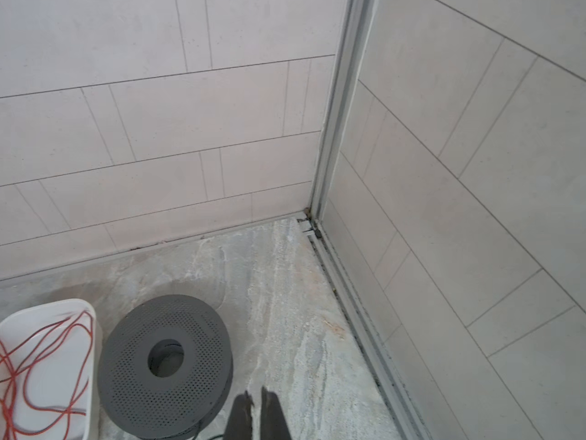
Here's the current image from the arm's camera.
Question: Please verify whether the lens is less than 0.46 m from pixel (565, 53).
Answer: yes

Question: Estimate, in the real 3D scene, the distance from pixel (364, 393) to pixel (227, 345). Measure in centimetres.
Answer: ~23.8 cm

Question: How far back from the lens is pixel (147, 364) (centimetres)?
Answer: I'd say 43.4 cm.

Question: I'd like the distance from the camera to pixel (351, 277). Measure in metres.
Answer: The camera is 0.678 m from pixel (351, 277).

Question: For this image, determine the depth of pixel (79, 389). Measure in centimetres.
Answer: It's roughly 44.9 cm from the lens.

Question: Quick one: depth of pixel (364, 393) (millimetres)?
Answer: That's 509 mm.

